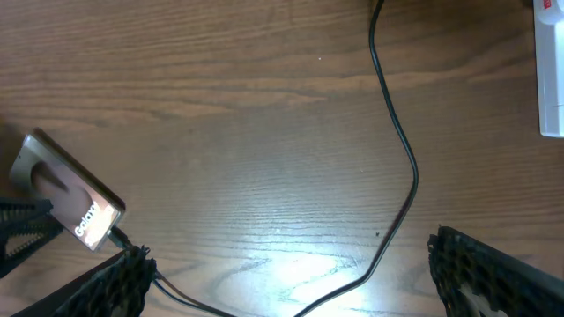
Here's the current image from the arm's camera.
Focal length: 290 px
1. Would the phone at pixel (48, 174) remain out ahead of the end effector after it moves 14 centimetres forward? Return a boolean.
true
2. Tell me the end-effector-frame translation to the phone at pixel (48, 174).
It's 30.2 centimetres left, 10.2 centimetres down and 25.1 centimetres forward in the gripper's frame.
